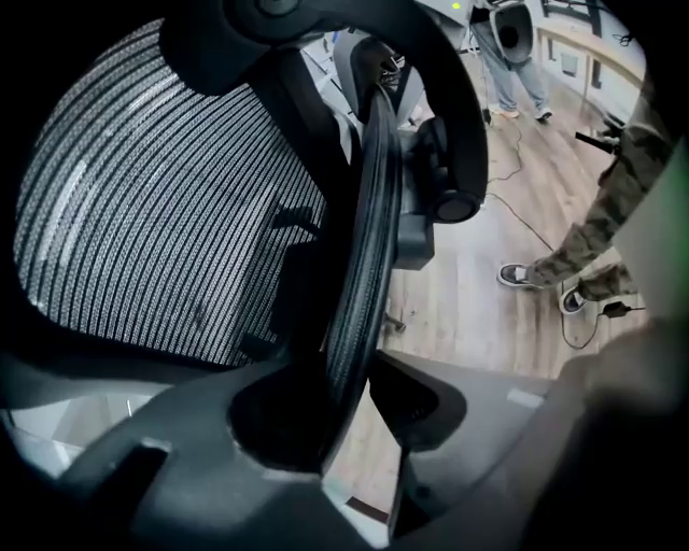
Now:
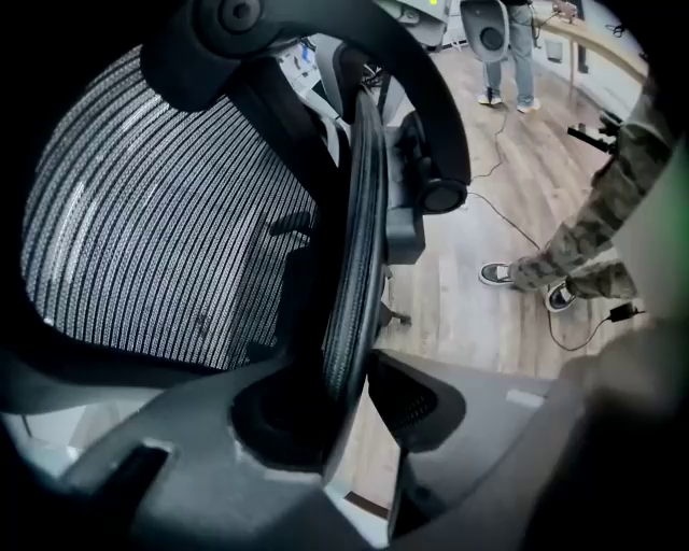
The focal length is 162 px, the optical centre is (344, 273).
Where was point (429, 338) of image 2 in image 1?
[445, 337]
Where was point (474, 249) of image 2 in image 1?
[492, 249]
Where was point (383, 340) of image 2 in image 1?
[396, 340]
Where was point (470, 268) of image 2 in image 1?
[489, 268]
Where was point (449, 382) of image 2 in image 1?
on the gripper
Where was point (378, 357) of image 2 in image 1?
on the gripper
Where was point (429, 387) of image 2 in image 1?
on the gripper
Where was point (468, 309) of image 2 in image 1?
[486, 309]
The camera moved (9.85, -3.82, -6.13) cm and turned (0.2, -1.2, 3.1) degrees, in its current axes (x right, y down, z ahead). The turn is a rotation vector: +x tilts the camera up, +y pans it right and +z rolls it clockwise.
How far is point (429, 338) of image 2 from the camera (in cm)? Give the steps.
Same point in image 1: (445, 337)
Lens distortion: too large to triangulate
Estimated depth ≈ 75.4 cm
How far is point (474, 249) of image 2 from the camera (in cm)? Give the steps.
Same point in image 1: (492, 249)
Lens distortion: too large to triangulate
Estimated depth ≈ 71.0 cm
